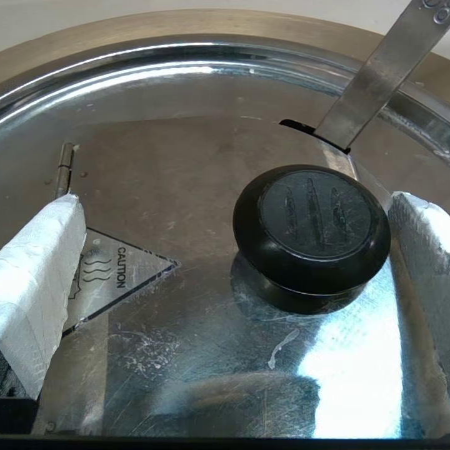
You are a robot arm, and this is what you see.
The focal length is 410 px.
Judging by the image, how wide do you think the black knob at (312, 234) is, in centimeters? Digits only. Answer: 4.0
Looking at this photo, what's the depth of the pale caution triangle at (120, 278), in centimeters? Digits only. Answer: 12.5
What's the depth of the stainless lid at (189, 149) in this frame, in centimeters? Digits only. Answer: 15.6
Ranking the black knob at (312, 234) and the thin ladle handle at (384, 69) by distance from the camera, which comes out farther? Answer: thin ladle handle
